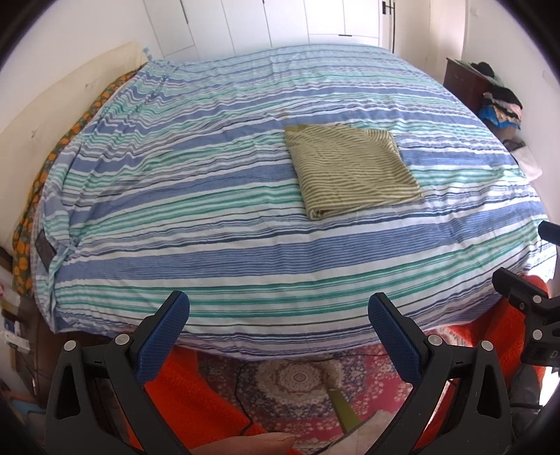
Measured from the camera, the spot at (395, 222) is 32cm away.
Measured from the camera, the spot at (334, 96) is 59cm away.
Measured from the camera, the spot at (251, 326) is 29cm away.
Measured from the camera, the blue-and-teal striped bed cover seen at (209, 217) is 40cm away.
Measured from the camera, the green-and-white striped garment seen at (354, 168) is 38cm away.
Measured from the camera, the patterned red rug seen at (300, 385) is 58cm away.
